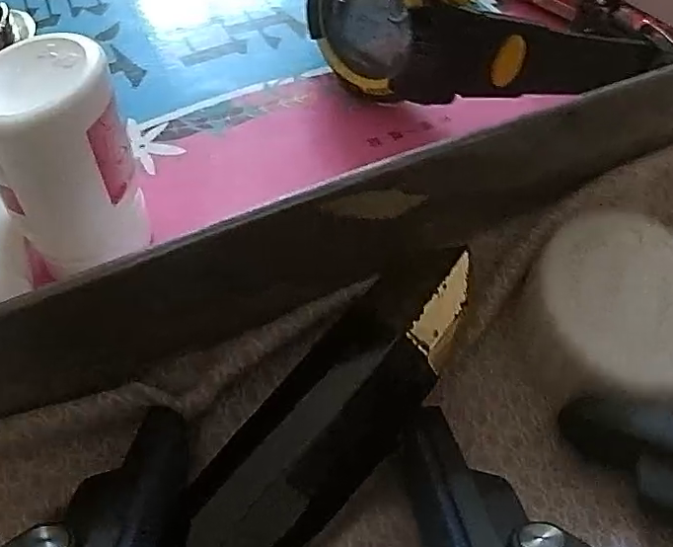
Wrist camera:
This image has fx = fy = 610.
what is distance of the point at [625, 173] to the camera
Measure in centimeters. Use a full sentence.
In camera coordinates, the point at [625, 173] has a depth of 14.9 centimeters.
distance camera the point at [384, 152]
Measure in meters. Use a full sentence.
The range from the camera to the point at [384, 152] is 0.142 meters.
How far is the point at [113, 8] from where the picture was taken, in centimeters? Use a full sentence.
Along the camera's viewing axis, the point at [113, 8] is 17.3 centimeters out.
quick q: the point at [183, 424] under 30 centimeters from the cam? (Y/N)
Y
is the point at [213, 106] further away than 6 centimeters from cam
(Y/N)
Y
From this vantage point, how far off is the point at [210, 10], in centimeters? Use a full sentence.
The camera is separated from the point at [210, 10] by 17.2 centimeters.
